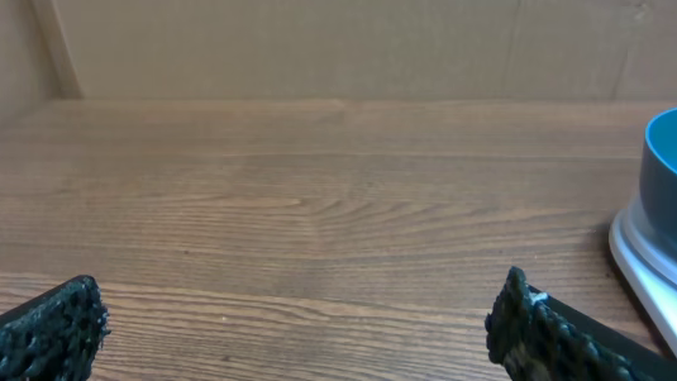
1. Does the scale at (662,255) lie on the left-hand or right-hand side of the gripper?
right
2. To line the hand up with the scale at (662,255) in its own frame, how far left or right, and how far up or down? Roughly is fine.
23 cm to the right, 10 cm down
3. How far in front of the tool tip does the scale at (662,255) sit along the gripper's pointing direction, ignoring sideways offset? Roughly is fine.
14 cm
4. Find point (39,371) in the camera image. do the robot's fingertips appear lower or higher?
higher
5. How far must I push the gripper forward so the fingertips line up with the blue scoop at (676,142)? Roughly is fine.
21 cm
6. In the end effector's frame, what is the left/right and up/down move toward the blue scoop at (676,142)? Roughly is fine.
28 cm to the right, 5 cm down
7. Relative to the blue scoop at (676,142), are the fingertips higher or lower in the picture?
lower
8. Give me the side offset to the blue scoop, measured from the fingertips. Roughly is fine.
28 cm to the right
